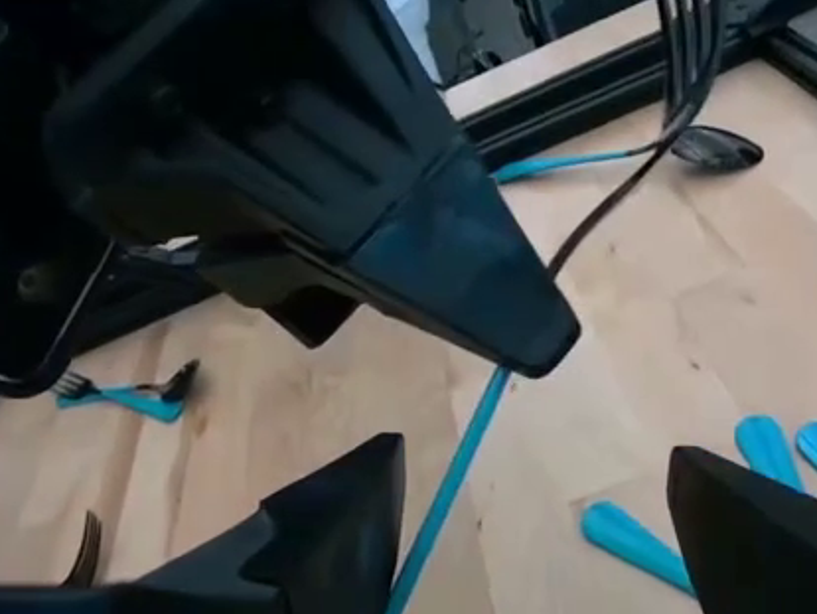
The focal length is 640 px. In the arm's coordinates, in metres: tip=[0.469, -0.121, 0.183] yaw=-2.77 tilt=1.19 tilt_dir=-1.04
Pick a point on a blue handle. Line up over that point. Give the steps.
Blue handle: at (614, 532)
Where the gripper would land: below the picture
Error right in the picture ≈ -0.020 m
Error up in the picture ≈ 0.081 m
Picture right, in the arm's axes = (cos(yaw), sin(yaw)) = (cos(-2.77), sin(-2.77)) = (-0.932, -0.363)
Picture up, in the arm's axes = (-sin(yaw), cos(yaw)) = (0.363, -0.932)
Move = error right · picture right + error up · picture up = -0.020 · (-0.932, -0.363) + 0.081 · (0.363, -0.932) = (0.048, -0.068) m
Target = tip + move = (0.469, -0.121) + (0.048, -0.068) = (0.517, -0.189) m
Distance to move = √(0.048² + (-0.068)²) = 0.083 m
Already lined up (within 0.02 m)? 0.083 ≥ 0.02, so no
